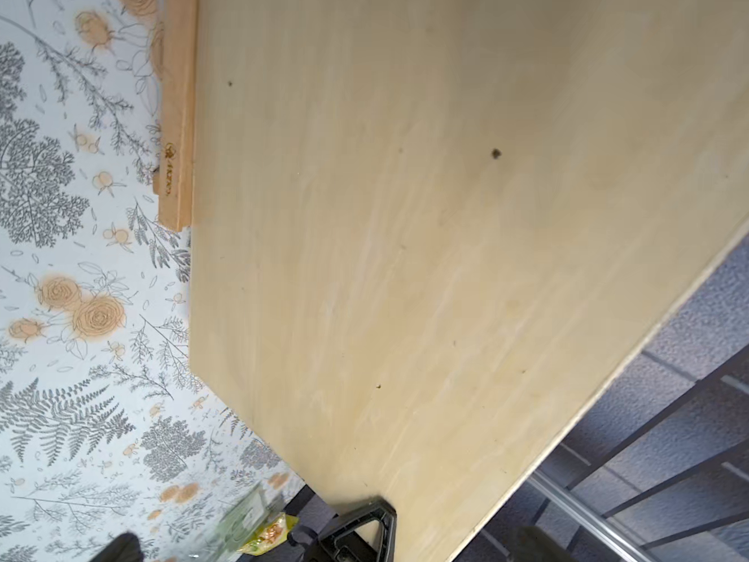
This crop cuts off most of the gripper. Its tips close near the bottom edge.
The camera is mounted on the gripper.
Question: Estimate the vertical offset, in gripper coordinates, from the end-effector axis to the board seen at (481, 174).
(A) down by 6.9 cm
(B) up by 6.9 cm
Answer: (B)

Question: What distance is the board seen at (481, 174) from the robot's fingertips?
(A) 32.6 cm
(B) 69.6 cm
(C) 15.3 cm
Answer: (C)

